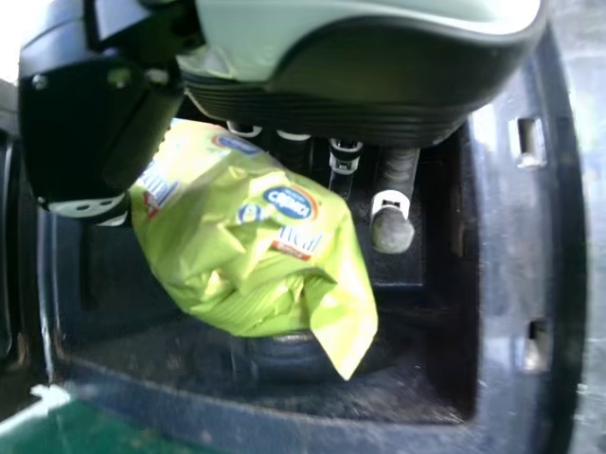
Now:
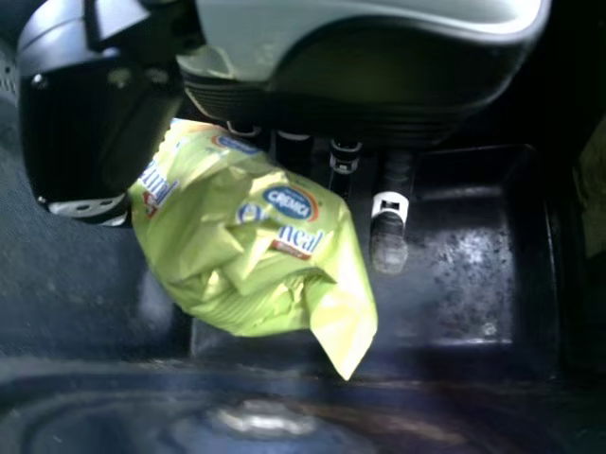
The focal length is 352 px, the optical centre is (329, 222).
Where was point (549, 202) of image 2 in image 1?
[445, 204]
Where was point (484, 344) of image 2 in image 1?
[405, 284]
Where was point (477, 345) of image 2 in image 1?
[401, 284]
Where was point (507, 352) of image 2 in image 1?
[418, 289]
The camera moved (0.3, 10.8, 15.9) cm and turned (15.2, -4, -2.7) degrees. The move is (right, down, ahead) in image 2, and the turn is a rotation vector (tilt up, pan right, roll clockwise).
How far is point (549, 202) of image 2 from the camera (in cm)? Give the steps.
Same point in image 1: (445, 204)
Lens distortion: too large to triangulate
Depth ≈ 23.4 cm
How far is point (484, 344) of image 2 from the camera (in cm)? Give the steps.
Same point in image 1: (405, 284)
Lens distortion: too large to triangulate
Depth ≈ 25.2 cm
